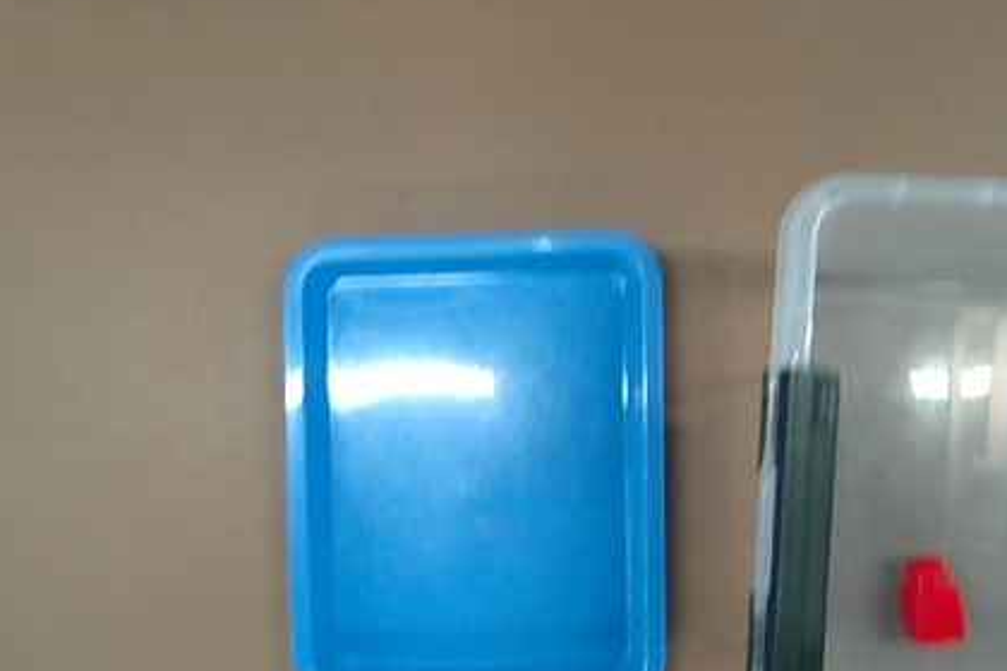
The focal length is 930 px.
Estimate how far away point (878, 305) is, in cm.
65.2
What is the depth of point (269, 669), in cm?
68.6
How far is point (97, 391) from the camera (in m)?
0.687
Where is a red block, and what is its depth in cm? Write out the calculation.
Location: (933, 602)
Opposite edges: (933, 557), (933, 645)
Size in the image = 645 - 557 = 88 px
Physical size ≈ 6.0 cm
Depth = focal length * physical size / size in the image = 930 * 6.0 / 88 = 63.4 cm
